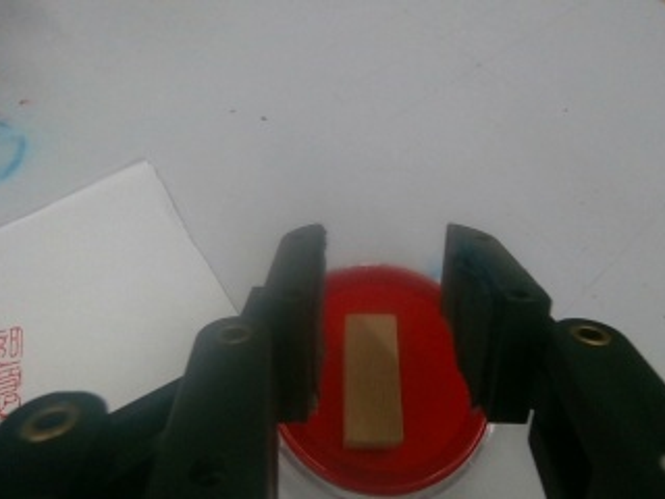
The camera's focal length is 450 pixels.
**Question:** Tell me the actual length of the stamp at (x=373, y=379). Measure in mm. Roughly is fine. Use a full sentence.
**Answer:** In real life, the stamp at (x=373, y=379) is about 36 mm long.

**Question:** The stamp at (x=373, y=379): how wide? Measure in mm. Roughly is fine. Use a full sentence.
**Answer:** To fit around the stamp at (x=373, y=379), the fingers should spread 15 mm.

